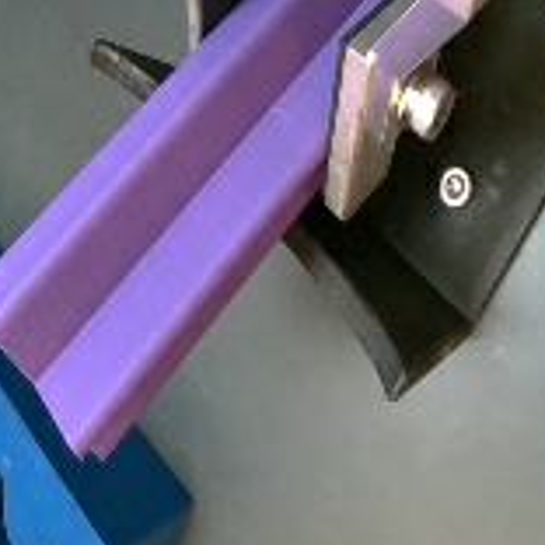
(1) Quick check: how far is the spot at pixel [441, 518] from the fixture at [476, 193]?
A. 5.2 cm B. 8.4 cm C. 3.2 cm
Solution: B.
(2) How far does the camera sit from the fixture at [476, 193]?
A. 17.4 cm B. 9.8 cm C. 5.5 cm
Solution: A.
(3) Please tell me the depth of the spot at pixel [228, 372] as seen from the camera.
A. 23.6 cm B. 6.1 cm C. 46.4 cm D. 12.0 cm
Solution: A.
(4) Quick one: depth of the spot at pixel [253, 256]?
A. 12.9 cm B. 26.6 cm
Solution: A.
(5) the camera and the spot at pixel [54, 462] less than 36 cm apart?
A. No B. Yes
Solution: B.
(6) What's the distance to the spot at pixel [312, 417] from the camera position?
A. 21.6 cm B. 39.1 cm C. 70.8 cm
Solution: A.
